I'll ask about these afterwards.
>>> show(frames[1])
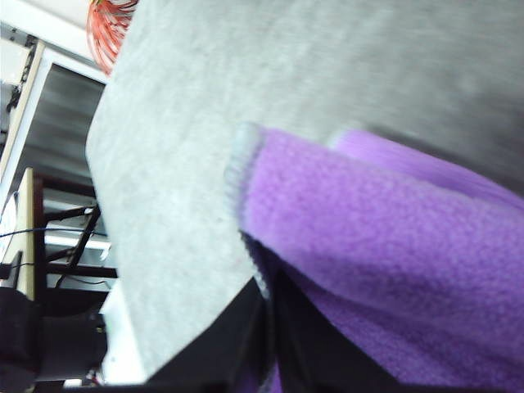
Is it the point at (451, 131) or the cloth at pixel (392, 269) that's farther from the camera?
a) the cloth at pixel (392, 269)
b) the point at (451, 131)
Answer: b
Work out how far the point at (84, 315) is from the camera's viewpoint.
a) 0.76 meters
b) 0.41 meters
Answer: b
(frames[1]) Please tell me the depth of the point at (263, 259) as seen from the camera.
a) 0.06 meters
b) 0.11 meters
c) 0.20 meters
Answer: b
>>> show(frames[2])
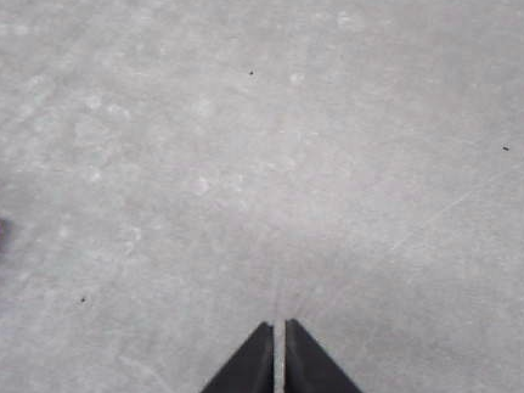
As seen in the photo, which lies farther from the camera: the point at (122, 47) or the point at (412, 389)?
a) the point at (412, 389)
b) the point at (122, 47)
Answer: b
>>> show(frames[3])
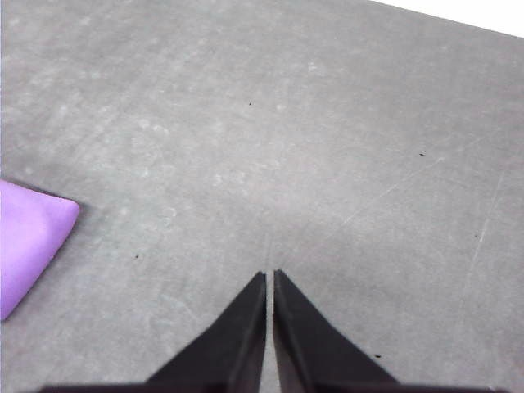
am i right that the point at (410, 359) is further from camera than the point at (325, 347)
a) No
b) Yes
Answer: b
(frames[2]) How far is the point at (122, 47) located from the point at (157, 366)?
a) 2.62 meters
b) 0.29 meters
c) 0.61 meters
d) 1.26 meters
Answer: b
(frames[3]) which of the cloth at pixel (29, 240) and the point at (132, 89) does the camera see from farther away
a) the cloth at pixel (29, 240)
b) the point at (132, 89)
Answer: b
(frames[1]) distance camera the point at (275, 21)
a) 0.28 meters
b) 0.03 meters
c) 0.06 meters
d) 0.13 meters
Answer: a
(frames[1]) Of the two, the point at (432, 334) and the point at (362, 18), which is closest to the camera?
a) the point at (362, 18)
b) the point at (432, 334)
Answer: b
